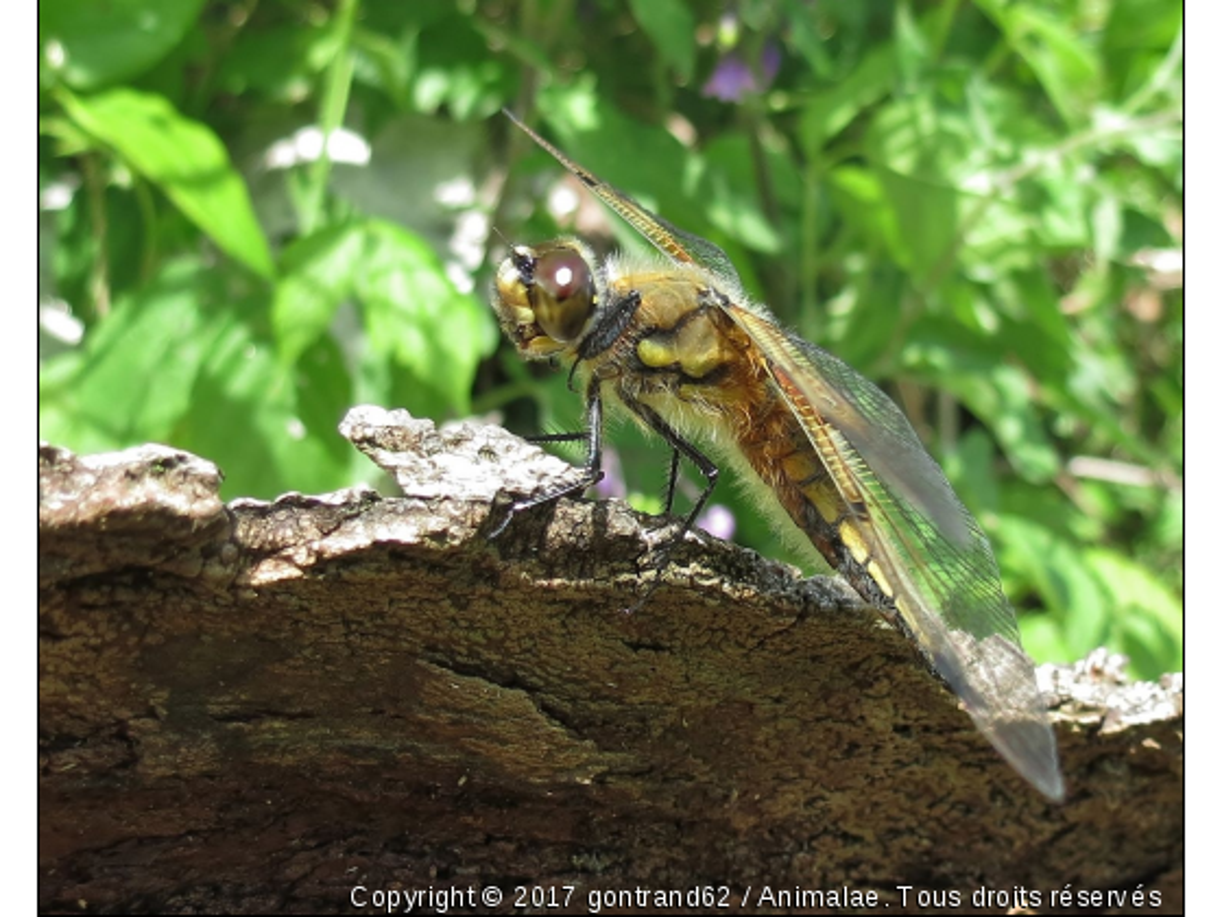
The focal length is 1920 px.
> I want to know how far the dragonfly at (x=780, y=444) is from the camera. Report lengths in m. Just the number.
0.119
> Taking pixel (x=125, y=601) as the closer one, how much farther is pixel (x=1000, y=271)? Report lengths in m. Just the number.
0.077
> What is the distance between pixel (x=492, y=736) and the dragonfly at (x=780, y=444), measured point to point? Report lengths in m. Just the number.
0.031
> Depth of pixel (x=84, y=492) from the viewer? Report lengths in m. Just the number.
0.086
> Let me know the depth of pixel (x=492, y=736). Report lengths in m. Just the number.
0.099
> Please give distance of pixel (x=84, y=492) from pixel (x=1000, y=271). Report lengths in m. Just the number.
0.100
